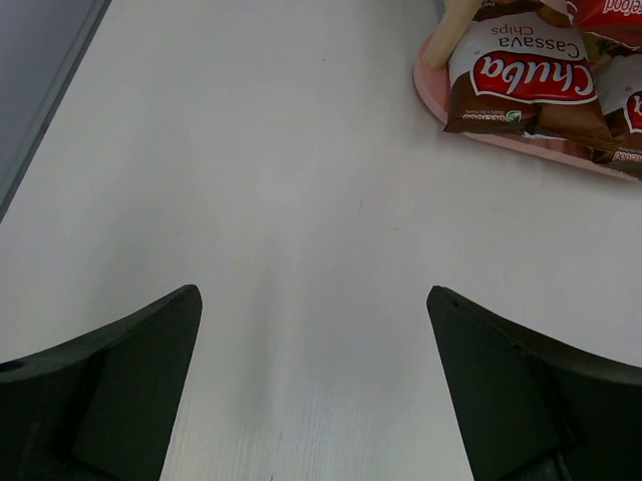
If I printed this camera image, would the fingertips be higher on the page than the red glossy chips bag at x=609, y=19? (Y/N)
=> N
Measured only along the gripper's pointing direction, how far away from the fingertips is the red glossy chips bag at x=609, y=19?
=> 7.9 inches
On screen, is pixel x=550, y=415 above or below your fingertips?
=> below
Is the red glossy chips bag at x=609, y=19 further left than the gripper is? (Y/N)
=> N
